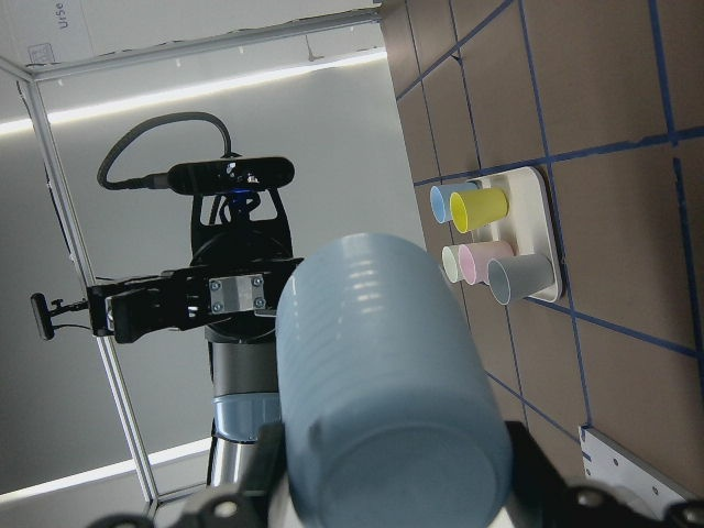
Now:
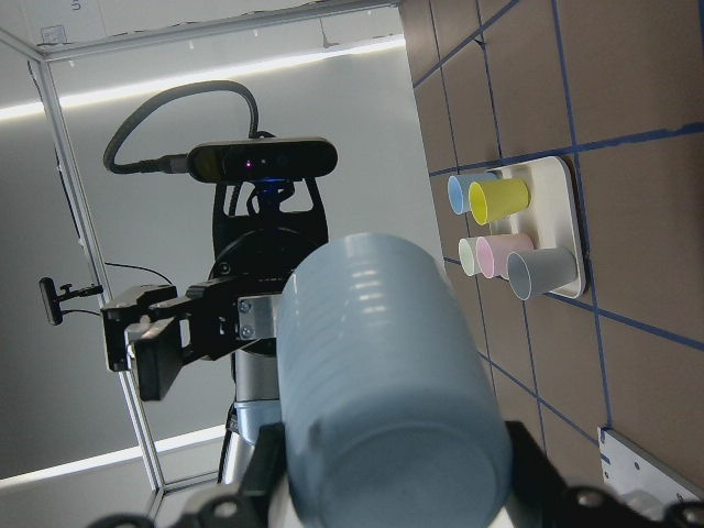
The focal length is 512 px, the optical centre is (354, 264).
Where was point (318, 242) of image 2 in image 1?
moved
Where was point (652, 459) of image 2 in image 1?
[631, 456]
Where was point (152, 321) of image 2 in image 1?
moved
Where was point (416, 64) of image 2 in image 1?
[398, 77]
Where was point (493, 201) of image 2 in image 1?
[473, 210]
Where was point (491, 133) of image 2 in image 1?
[470, 144]
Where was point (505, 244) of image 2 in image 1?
[486, 251]
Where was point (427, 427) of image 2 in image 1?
moved
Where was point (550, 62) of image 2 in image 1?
[522, 77]
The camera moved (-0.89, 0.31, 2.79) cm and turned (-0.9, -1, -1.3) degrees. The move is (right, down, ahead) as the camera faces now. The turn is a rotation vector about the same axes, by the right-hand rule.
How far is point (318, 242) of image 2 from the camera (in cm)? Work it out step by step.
Match in image 1: it moved, so can't triangulate
Depth ≈ 30.9 cm
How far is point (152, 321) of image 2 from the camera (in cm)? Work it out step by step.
Match in image 1: it moved, so can't triangulate
Depth ≈ 21.4 cm
